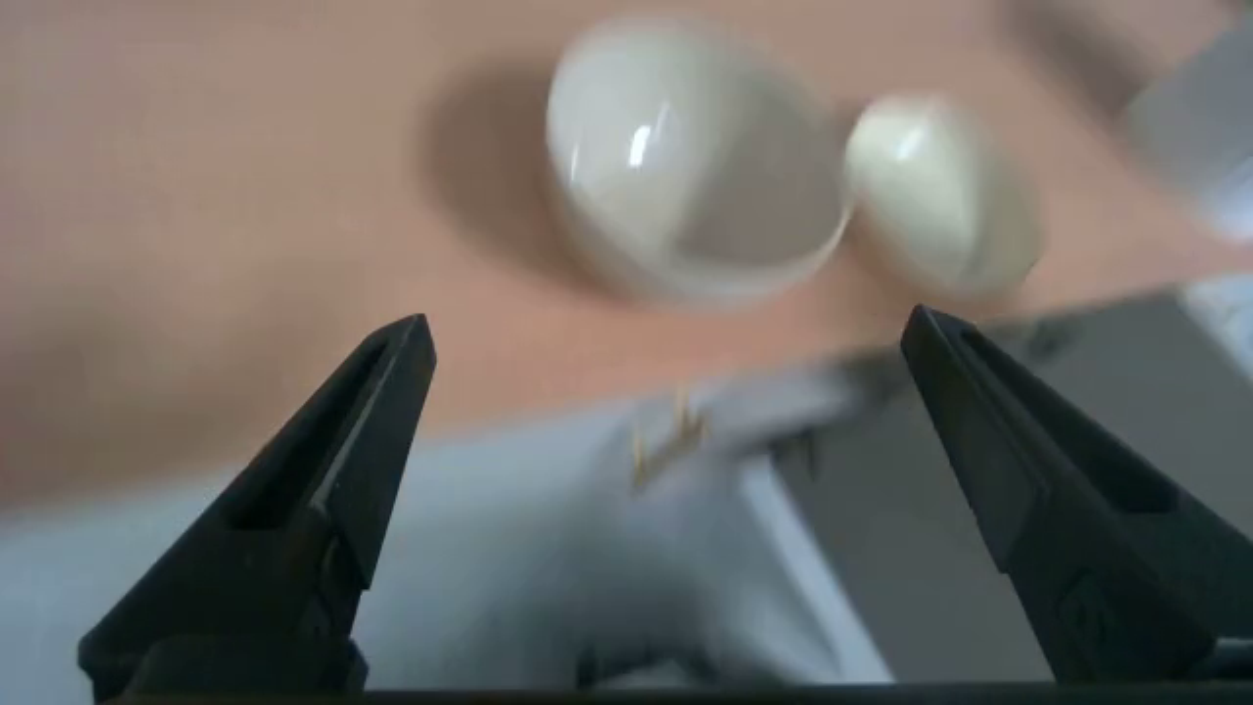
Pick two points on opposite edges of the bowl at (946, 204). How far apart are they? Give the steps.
Real span ≈ 13.7 cm
Opposite edges: (893, 97), (991, 293)
Apparent span = √((991 − 893)² + (293 − 97)²) = 219 px
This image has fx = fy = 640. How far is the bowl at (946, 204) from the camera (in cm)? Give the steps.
Distance = focal length × real span / apparent span = 640 × 13.7 / 219 = 40.0 cm
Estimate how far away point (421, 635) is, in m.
0.897
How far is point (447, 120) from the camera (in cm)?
32.2
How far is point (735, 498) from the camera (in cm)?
114.5
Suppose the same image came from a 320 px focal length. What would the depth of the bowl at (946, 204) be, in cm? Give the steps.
Distance = focal length × real span / apparent span = 320 × 13.7 / 219 = 20.0 cm
